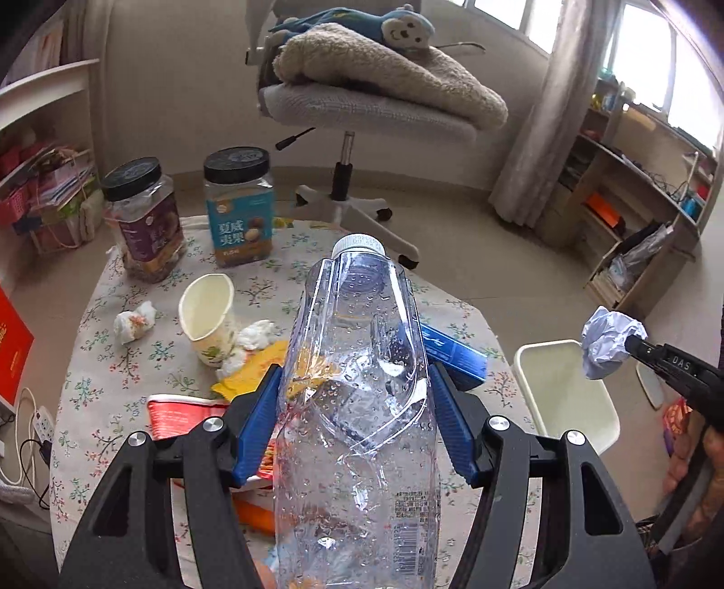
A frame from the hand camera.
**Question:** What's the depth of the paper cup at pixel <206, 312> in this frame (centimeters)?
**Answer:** About 24.3 centimeters from the camera.

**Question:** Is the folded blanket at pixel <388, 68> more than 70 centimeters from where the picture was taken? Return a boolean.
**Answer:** False

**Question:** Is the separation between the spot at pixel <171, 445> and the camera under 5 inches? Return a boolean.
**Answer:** True

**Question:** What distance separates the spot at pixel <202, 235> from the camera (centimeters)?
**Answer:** 42.1 centimeters or so.

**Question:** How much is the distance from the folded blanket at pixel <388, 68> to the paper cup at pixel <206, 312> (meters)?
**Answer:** ~0.476 meters

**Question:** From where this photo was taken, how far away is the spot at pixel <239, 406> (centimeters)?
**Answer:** Estimated at 8.6 centimeters.

